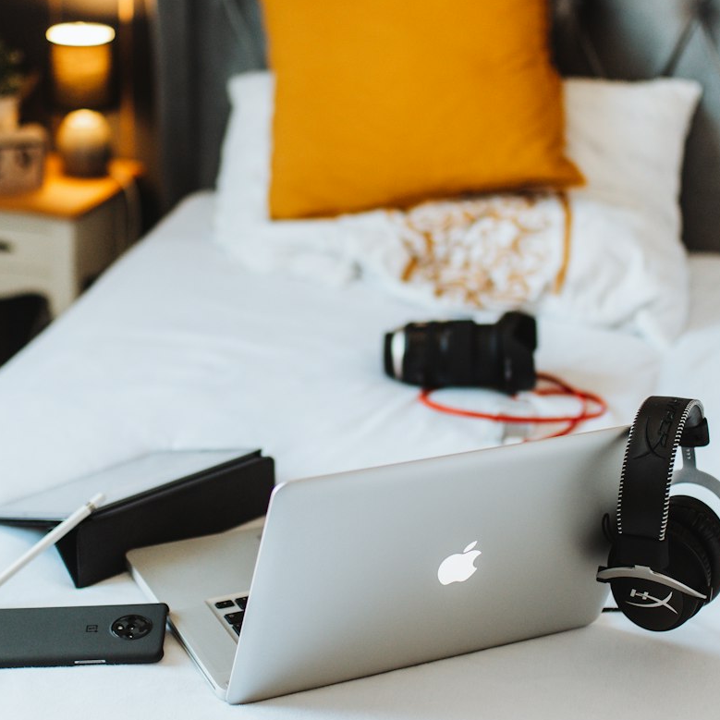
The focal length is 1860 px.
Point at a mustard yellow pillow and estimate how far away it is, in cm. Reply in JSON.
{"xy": [415, 75], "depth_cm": 249.4}
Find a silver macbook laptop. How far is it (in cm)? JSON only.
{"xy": [396, 567], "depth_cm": 146.8}
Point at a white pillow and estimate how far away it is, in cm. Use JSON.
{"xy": [602, 212], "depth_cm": 244.4}
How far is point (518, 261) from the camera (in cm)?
238.0
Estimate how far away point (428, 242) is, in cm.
243.7
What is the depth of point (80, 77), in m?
2.914
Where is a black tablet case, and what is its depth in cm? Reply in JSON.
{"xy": [166, 514], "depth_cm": 173.2}
